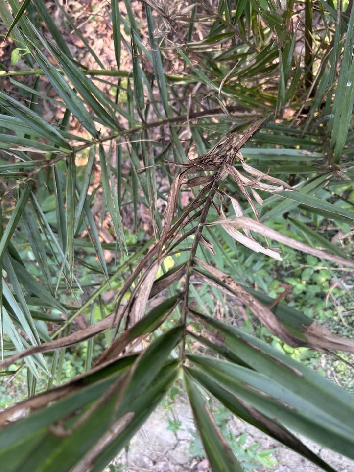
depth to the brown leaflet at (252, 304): 45 centimetres
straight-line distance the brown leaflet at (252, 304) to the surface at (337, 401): 13 centimetres
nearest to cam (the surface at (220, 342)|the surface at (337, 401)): the surface at (337, 401)
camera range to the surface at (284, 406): 41 centimetres
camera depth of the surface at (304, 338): 44 centimetres
